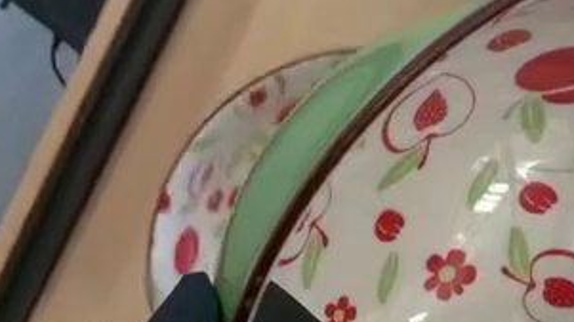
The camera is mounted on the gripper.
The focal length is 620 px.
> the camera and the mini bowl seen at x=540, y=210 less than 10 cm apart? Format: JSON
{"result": false}
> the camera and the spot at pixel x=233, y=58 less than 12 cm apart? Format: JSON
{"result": false}
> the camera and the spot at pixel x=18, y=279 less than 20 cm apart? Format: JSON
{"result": false}
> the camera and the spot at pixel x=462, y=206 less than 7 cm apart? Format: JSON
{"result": false}
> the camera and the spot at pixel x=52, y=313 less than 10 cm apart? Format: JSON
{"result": false}
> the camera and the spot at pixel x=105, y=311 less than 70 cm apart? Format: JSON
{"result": true}
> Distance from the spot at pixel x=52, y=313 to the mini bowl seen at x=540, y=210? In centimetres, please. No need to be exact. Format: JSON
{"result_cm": 24}
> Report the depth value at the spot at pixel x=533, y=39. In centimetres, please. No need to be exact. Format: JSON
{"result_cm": 13}
